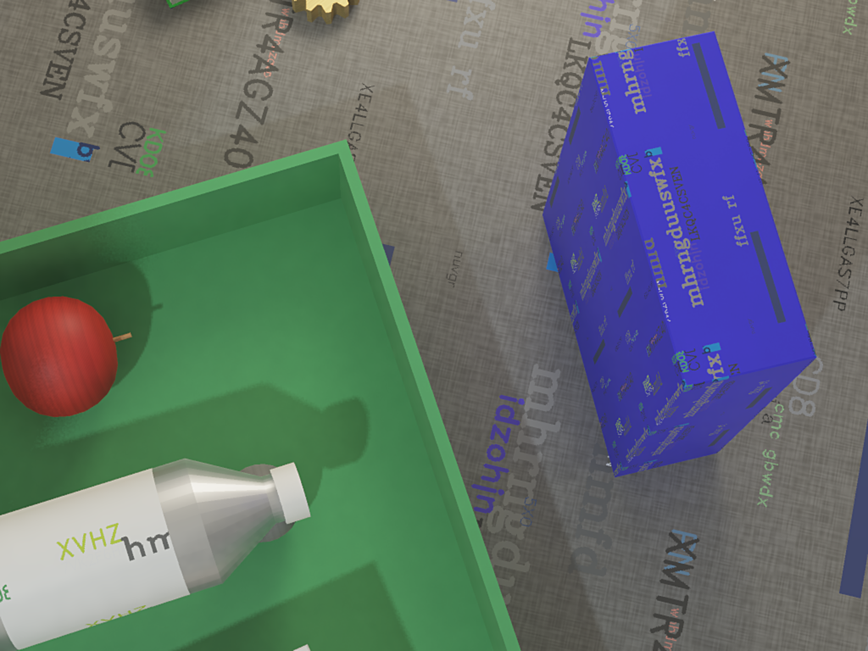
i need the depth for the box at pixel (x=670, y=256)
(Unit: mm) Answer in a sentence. The camera's distance to the box at pixel (x=670, y=256) comes out to 740 mm.
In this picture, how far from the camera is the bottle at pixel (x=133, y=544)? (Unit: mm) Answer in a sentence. In camera coordinates, the bottle at pixel (x=133, y=544) has a depth of 819 mm.
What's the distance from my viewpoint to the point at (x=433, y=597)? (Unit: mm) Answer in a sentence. The camera's distance to the point at (x=433, y=597) comes out to 912 mm.
